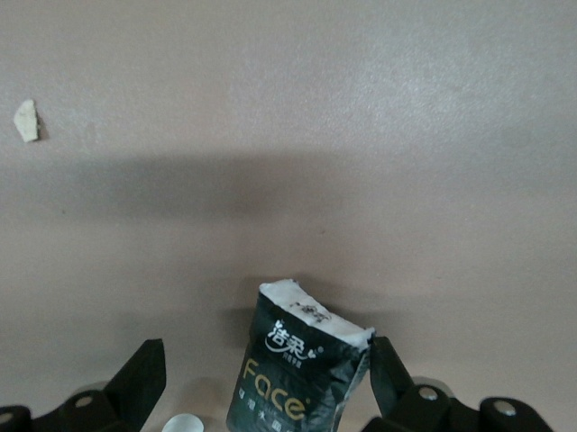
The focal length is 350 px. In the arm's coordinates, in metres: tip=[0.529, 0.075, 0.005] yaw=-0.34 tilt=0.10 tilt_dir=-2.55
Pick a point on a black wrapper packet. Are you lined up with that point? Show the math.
Black wrapper packet: pixel (297, 364)
Spot straight below the gripper: (267, 344)
Error right in the picture ≈ 0.016 m
Error up in the picture ≈ 0.010 m (as if seen from straight overhead; perspective puts the point's pixel below the landing spot)
Picture right, in the arm's axes = (cos(yaw), sin(yaw)) = (cos(-0.34), sin(-0.34)) = (0.943, -0.333)
Picture up, in the arm's axes = (-sin(yaw), cos(yaw)) = (0.333, 0.943)
Move = error right × picture right + error up × picture up = 0.016 × (0.943, -0.333) + 0.010 × (0.333, 0.943) = (0.018, 0.004) m
New position = tip + move = (0.529, 0.075) + (0.018, 0.004) = (0.547, 0.079) m
Length of the move = √(0.018² + 0.004²) = 0.018 m
Lined up (within 0.02 m)? 0.018 < 0.02, so yes
